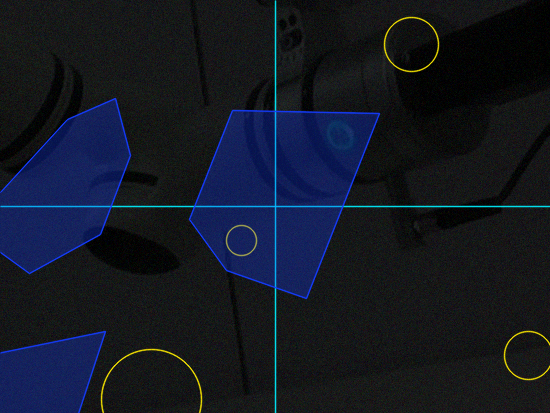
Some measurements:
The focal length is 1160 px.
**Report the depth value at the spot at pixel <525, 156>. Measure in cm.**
From where the picture was taken, the spot at pixel <525, 156> is about 88.7 cm away.

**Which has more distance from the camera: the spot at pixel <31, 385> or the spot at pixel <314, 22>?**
Of the spot at pixel <314, 22> and the spot at pixel <31, 385>, the one farther from the camera is the spot at pixel <31, 385>.

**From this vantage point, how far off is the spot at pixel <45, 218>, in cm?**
The spot at pixel <45, 218> is at a depth of 85.0 cm.

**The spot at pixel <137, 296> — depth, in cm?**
The spot at pixel <137, 296> has a depth from the camera of 87.0 cm.

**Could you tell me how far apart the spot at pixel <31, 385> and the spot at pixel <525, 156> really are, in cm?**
From the spot at pixel <31, 385> to the spot at pixel <525, 156> it is 40.4 cm.

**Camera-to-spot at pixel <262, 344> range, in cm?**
Measured from the camera, the spot at pixel <262, 344> is 89.3 cm away.

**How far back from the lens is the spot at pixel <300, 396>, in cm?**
The depth of the spot at pixel <300, 396> is 85.5 cm.

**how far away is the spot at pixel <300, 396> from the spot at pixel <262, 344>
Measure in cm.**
The segment joining the spot at pixel <262, 344> and the spot at pixel <300, 396> has a length of 5.8 cm.

